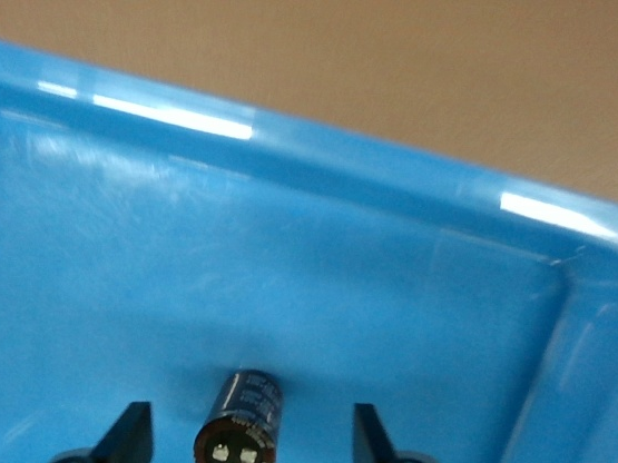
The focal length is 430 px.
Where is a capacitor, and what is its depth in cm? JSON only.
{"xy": [236, 440], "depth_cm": 15.3}
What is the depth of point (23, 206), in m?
0.191
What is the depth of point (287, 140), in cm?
14.9
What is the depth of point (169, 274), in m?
0.193
